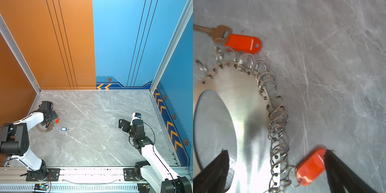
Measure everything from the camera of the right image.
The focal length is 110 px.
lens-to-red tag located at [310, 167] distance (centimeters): 13.0
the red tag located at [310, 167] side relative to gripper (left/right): right
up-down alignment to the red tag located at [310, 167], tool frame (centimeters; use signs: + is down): 4.4
